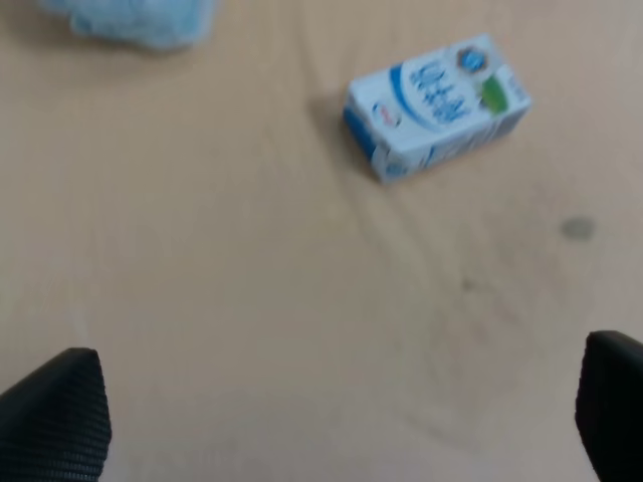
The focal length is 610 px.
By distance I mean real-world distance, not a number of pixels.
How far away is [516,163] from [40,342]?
33.7 centimetres

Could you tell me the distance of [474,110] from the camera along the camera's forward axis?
1.321 feet

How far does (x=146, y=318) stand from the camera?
380 mm

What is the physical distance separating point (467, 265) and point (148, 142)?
23.3cm

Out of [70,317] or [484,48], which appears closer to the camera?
[70,317]

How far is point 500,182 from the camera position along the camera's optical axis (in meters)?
0.436

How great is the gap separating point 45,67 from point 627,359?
1.424 feet

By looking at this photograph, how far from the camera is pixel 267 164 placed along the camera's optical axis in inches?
16.69

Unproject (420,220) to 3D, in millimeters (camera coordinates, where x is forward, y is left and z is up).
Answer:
(420, -66, 15)

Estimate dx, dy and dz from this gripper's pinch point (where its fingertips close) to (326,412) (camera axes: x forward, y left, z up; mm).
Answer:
(251, 3, -75)

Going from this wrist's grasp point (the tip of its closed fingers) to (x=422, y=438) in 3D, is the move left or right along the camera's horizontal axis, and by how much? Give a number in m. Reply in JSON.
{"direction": "right", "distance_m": 0.055}

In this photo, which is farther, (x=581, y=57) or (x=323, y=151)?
(x=581, y=57)

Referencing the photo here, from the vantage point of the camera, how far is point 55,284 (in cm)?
38.2

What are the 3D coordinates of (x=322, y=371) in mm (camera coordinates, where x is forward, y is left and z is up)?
(379, 2, -80)

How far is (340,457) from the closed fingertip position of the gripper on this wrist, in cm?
26.3

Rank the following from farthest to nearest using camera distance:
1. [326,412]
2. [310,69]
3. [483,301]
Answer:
[310,69] → [483,301] → [326,412]

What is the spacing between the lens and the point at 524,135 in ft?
1.481

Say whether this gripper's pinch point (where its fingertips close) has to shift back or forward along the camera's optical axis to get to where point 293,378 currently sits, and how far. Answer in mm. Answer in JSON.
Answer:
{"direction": "forward", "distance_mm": 256}

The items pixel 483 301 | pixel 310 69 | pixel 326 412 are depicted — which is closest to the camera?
pixel 326 412

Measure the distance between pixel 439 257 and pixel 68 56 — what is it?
0.970 ft

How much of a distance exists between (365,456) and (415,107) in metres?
0.221

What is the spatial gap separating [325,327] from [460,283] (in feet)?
0.314

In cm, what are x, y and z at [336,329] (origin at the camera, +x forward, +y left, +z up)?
(38.9, -0.7, -5.6)

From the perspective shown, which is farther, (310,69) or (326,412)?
(310,69)

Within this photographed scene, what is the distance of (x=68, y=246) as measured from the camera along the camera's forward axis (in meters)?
0.391

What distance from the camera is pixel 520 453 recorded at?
1.227 feet

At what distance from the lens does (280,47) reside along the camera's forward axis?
45.7 cm
